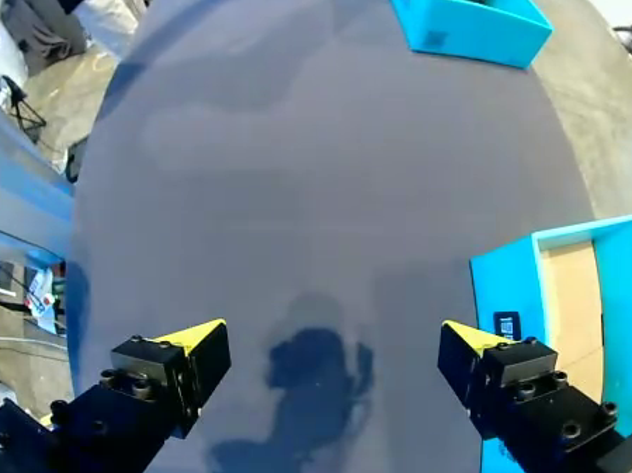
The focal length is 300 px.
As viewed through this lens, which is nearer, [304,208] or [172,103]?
[304,208]

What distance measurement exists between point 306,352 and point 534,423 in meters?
0.326

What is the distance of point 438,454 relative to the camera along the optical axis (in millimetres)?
308

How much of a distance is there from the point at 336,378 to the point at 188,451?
0.247 meters

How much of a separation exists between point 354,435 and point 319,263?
0.238 m

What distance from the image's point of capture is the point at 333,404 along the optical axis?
0.333 m

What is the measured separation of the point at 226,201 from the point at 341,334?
0.771 feet

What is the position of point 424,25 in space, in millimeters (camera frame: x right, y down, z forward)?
(191, -378, 406)

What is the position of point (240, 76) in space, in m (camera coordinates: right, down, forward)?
(-0.136, -0.278, 0.453)

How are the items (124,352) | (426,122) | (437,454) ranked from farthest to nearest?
1. (426,122)
2. (437,454)
3. (124,352)

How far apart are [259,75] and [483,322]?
0.524 m

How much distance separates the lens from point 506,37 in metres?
0.394

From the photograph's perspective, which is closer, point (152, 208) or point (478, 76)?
point (152, 208)

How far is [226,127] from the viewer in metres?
0.427

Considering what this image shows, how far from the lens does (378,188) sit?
0.400m

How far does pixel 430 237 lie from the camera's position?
384 mm

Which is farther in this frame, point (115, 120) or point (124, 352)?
point (115, 120)

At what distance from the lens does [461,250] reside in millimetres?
379

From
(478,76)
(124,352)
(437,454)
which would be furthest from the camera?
(478,76)

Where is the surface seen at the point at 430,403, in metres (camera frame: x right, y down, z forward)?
(0.148, 0.227, 0.329)

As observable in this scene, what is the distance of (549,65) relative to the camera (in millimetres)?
1490

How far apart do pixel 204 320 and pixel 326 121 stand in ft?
1.103

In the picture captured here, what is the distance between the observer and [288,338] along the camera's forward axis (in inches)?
13.93
